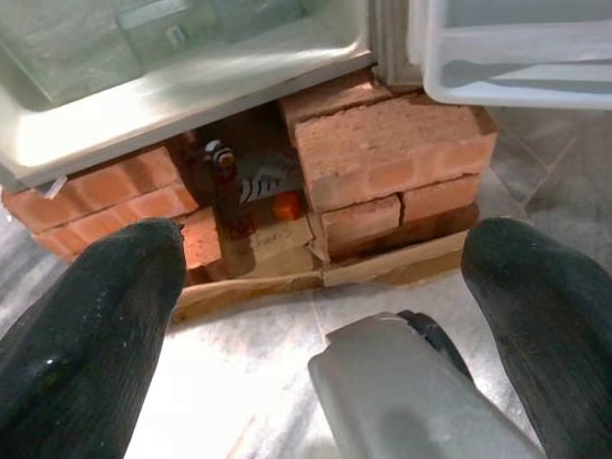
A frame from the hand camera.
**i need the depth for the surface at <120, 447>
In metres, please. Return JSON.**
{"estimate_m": 0.073}

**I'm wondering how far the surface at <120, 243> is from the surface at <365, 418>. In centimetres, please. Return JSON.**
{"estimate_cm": 14.1}

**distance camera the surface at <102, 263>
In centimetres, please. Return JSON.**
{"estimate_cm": 7.2}

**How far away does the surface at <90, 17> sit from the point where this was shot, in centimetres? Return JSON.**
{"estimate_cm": 46.4}

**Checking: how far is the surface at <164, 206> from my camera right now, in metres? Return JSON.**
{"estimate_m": 0.606}

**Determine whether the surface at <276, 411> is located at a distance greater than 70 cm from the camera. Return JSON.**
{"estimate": false}

